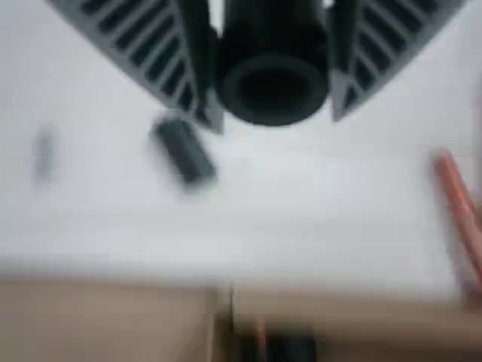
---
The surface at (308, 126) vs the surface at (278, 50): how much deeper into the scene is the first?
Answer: Relative to the camera, the surface at (308, 126) is deeper than the surface at (278, 50) by 21.3 cm.
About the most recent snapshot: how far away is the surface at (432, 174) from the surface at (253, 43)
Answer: Between the surface at (253, 43) and the surface at (432, 174), the distance is 23.9 cm.
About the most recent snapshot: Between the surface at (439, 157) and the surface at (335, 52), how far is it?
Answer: Taking depth into account, the surface at (335, 52) and the surface at (439, 157) are 22.3 cm apart.
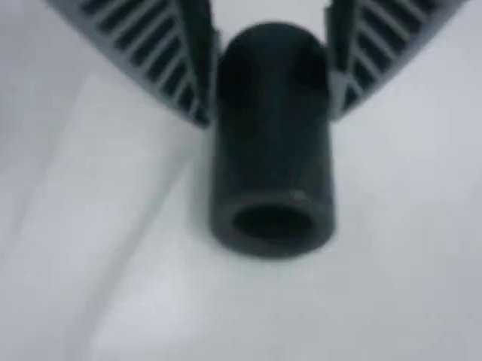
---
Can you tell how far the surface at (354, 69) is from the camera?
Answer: By my estimate, the surface at (354, 69) is 8.7 cm from the camera.
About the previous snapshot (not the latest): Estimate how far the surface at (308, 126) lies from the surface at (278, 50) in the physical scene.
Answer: Measured in 3D, the distance from the surface at (278, 50) to the surface at (308, 126) is 21.8 cm.
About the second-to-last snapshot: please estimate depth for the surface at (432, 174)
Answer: The surface at (432, 174) is at a depth of 27.3 cm.
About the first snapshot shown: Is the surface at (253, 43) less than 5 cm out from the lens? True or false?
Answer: False
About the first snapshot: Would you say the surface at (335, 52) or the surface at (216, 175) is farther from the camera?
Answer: Comparing the surface at (335, 52) with the surface at (216, 175), the object at greater depth is the surface at (216, 175).
